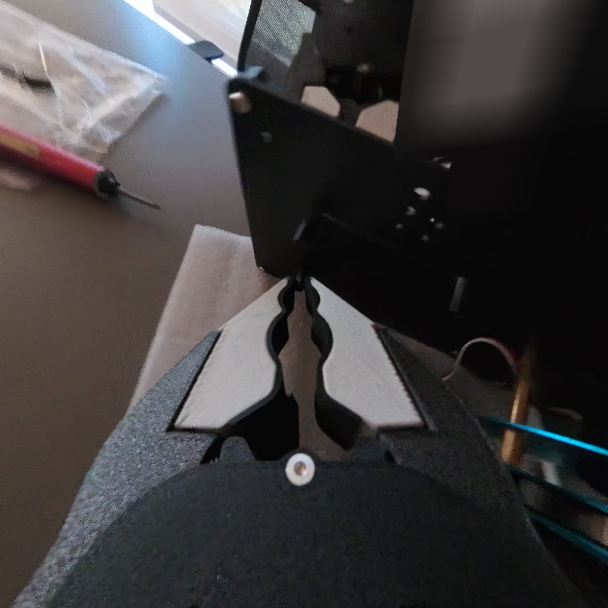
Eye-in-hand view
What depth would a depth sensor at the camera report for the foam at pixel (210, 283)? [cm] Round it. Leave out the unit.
18

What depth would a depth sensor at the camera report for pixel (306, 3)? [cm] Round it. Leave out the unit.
103

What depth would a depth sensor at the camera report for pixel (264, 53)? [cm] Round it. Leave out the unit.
119

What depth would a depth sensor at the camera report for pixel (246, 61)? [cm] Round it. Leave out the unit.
118

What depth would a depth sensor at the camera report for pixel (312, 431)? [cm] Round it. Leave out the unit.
15

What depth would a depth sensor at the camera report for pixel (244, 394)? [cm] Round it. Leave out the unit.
7

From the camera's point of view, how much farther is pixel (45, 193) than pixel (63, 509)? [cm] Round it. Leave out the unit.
6

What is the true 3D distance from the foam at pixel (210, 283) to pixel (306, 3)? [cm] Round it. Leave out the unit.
147

